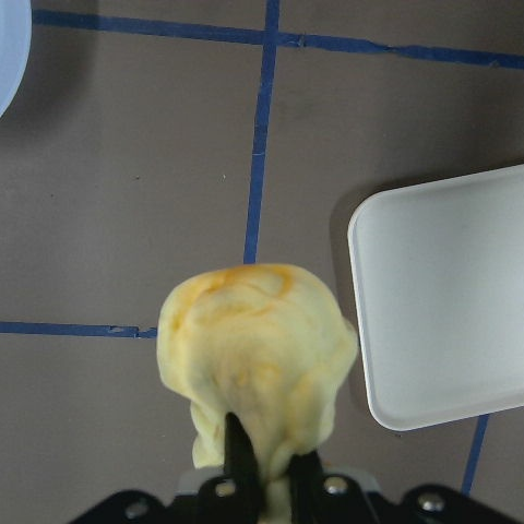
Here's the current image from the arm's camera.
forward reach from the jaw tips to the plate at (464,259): 27 cm.
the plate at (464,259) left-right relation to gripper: Right.
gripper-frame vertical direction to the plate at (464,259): Up.
